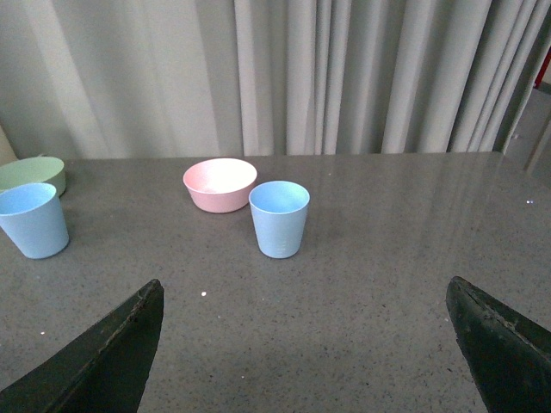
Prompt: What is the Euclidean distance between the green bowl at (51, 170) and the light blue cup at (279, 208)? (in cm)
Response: 45.1 centimetres.

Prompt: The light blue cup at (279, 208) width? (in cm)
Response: 6.6 centimetres.

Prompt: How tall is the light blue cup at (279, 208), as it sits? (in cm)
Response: 8.1 centimetres.

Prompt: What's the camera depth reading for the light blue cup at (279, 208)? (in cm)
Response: 47.7 centimetres.

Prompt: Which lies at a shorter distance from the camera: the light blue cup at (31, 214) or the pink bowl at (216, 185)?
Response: The light blue cup.

